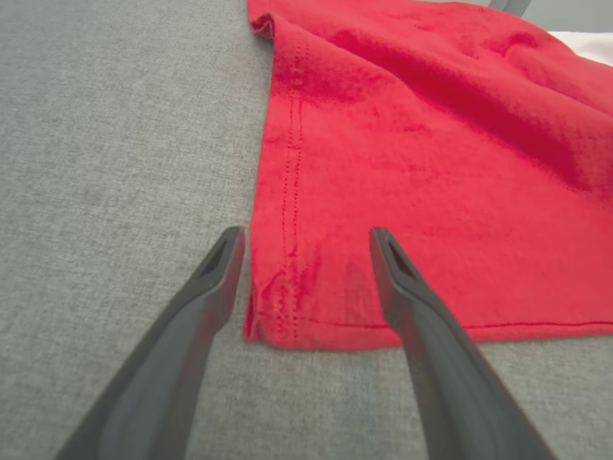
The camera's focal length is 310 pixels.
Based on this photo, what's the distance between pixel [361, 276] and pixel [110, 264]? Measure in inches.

3.6 inches.

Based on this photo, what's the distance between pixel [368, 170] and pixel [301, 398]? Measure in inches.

4.0 inches.

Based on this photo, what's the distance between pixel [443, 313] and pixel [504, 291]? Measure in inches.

2.8 inches.

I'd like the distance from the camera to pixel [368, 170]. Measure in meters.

0.150 meters.

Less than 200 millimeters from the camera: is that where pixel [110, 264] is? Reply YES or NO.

YES.

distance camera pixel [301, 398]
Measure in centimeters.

9.9 centimeters.

